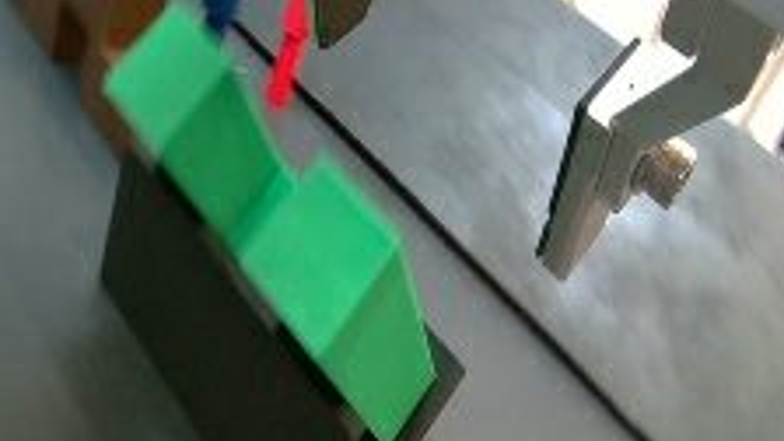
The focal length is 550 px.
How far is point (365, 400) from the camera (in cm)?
17.0
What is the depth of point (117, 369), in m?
0.193
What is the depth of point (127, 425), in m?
0.180
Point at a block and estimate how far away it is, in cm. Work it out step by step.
Position in the image: (334, 271)
Endpoints: (302, 345), (405, 262)
Apparent size = √((405 − 302)² + (345 − 262)²) = 132 px
Physical size ≈ 3.1 cm
Depth = focal length × physical size ÷ apparent size = 550 × 3.1 ÷ 132 = 12.9 cm
